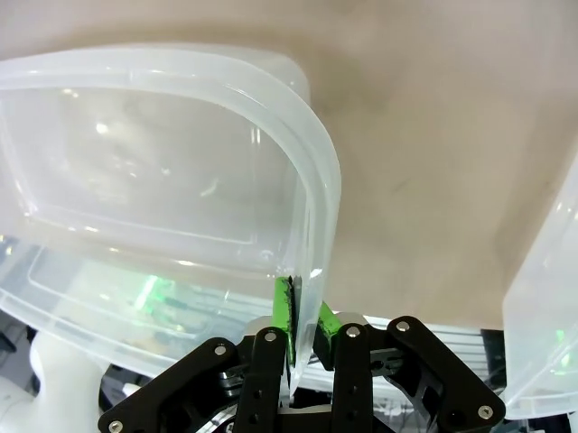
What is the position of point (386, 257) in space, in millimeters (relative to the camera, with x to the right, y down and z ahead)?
(64, 24, 218)

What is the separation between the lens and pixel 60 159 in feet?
0.64

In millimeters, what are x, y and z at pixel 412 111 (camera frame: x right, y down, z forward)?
(63, -59, 158)

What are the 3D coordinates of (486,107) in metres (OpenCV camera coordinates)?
(0.103, -0.062, 0.147)

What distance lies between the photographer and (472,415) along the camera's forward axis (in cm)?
6.7

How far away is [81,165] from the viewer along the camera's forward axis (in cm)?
19.4

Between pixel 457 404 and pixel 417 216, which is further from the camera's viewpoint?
pixel 417 216

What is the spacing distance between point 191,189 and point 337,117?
97 mm

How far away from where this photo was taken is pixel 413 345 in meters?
0.10

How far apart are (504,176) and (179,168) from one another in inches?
7.68

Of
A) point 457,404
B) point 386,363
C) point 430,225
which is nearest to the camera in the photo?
point 457,404

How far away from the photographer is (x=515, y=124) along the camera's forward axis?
0.15 metres

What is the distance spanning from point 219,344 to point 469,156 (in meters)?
0.16

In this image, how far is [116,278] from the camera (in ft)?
0.78

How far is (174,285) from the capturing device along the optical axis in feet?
0.77

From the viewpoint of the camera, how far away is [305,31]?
143 mm

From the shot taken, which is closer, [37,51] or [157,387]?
[157,387]

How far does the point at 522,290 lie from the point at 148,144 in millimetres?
287

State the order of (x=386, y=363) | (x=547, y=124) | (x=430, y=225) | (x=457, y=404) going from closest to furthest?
(x=457, y=404), (x=386, y=363), (x=547, y=124), (x=430, y=225)

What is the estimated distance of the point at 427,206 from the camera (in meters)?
0.19

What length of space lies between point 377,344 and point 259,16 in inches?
6.05

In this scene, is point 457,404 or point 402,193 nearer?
point 457,404

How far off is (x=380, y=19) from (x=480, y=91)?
0.06 metres
